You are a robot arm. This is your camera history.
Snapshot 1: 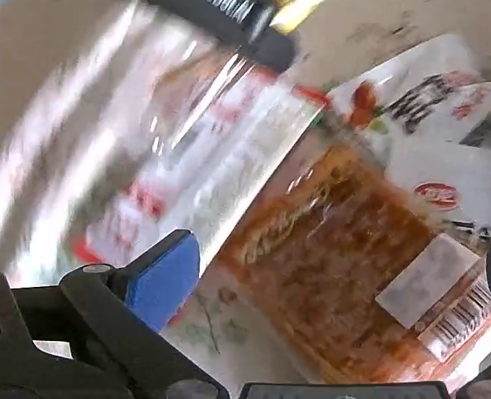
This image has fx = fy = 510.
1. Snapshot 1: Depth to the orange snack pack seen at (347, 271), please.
Around 18.9 centimeters
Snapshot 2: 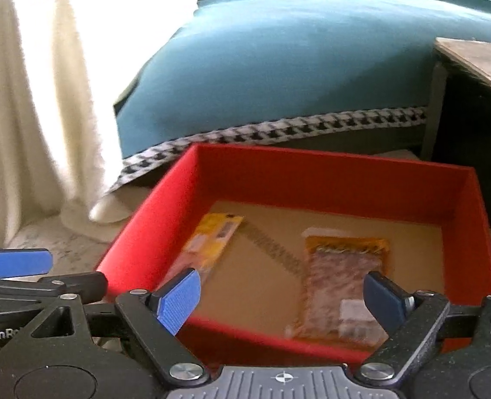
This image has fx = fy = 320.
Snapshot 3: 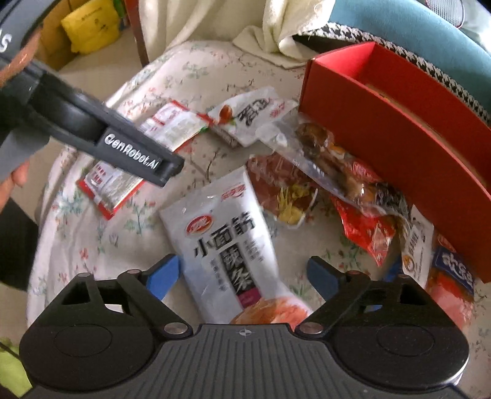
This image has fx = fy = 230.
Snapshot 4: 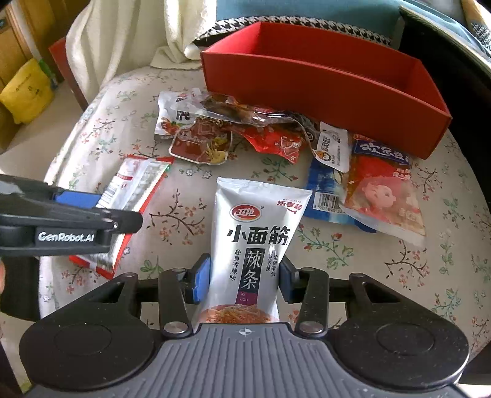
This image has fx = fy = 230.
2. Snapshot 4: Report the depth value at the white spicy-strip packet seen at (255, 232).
Around 13.6 centimeters
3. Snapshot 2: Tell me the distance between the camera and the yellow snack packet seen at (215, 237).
Around 31.5 centimeters
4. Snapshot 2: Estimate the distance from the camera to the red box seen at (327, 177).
Around 29.7 centimeters
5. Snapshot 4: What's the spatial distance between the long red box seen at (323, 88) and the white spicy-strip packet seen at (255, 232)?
Around 16.4 centimeters
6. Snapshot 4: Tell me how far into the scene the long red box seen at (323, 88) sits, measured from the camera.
Around 19.8 centimeters
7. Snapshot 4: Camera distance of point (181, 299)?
Around 7.2 centimeters
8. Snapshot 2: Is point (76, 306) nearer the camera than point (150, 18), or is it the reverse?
Point (76, 306)
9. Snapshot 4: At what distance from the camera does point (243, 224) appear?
Around 13.9 centimeters
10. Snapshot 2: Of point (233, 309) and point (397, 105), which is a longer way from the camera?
Point (397, 105)
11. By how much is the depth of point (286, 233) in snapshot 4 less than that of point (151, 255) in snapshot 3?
2.3 centimeters
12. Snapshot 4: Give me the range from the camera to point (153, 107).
Around 27.6 centimeters
